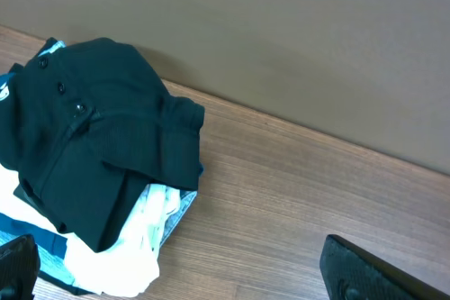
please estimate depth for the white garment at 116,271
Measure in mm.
275 millimeters
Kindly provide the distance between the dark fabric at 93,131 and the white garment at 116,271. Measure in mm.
133 millimeters
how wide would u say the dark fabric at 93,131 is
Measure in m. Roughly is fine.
0.17 meters
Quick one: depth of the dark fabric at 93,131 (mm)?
264 millimeters
